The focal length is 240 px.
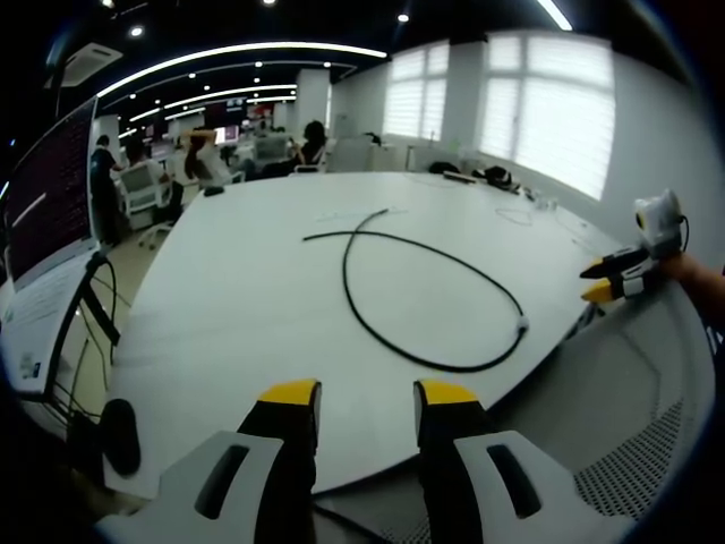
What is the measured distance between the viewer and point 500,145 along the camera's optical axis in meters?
2.031

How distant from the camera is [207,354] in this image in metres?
0.253

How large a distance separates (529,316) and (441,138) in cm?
307.4

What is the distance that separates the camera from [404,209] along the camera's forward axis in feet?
2.448

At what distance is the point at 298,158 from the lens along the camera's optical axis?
2.239 m

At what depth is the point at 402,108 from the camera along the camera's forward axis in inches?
124.43

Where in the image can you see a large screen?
[47,183]

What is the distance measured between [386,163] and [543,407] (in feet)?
11.271

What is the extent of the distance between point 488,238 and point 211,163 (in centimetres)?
232.5

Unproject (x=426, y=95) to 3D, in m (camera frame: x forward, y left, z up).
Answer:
(2.669, -0.851, 2.545)

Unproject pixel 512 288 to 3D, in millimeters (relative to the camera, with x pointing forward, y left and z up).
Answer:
(426, -297, -29)

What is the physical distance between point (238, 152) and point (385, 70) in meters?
2.928

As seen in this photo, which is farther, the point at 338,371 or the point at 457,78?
the point at 457,78

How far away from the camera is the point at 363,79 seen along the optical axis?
376.7 centimetres

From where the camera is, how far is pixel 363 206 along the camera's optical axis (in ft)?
2.404

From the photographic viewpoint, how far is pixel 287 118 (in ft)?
16.046

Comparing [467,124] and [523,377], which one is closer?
[523,377]

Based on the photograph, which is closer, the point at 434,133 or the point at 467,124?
the point at 467,124
